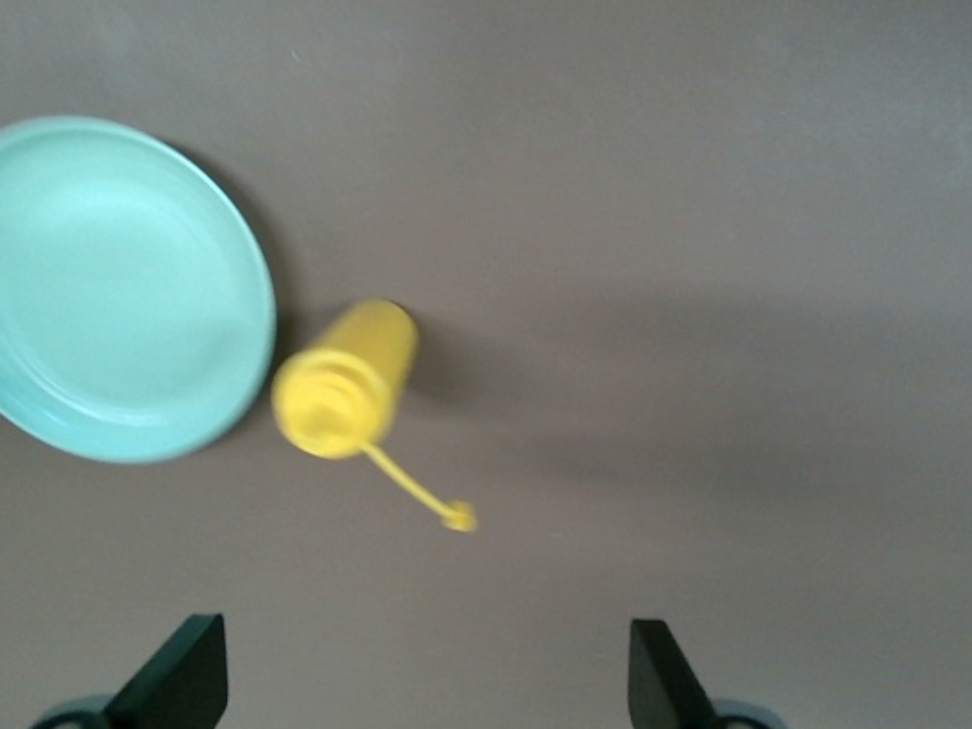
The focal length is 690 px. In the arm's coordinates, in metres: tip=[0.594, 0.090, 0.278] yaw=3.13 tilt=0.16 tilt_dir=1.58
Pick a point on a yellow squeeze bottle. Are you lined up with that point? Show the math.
Yellow squeeze bottle: pixel (336, 393)
Spot straight below the gripper: (457, 359)
Gap right in the picture ≈ -0.046 m
Gap up in the picture ≈ 0.021 m (measured in the arm's xy plane; from this camera angle, the point appears below the landing spot)
Picture right, in the arm's axes = (cos(yaw), sin(yaw)) = (cos(3.13), sin(3.13)) = (-1.000, 0.012)
Picture up, in the arm's axes = (-sin(yaw), cos(yaw)) = (-0.012, -1.000)
Move = gap right * picture right + gap up * picture up = -0.046 * (-1.000, 0.012) + 0.021 * (-0.012, -1.000) = (0.046, -0.022) m
Goal = tip + move = (0.594, 0.090) + (0.046, -0.022) = (0.640, 0.068) m
Length of the move = sqrt(0.046^2 + (-0.022)^2) = 0.051 m
Lined up (within 0.02 m)? 0.051 >= 0.02, so no
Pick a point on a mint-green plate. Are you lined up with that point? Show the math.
Mint-green plate: pixel (98, 283)
Spot straight below the gripper: (457, 359)
Gap right in the picture ≈ -0.217 m
Gap up in the picture ≈ 0.049 m
Picture right, in the arm's axes = (cos(yaw), sin(yaw)) = (cos(3.13), sin(3.13)) = (-1.000, 0.012)
Picture up, in the arm's axes = (-sin(yaw), cos(yaw)) = (-0.012, -1.000)
Move = gap right * picture right + gap up * picture up = -0.217 * (-1.000, 0.012) + 0.049 * (-0.012, -1.000) = (0.216, -0.052) m
Goal = tip + move = (0.594, 0.090) + (0.216, -0.052) = (0.810, 0.038) m
Length of the move = sqrt(0.216^2 + (-0.052)^2) = 0.222 m
Lined up (within 0.02 m)? 0.222 >= 0.02, so no
